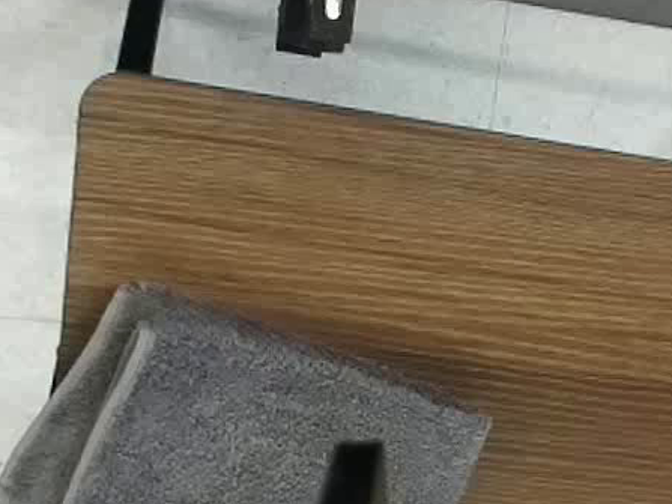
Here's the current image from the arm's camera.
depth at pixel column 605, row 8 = 18.4 inches
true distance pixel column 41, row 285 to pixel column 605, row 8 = 33.0 inches
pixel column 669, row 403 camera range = 20.6 inches
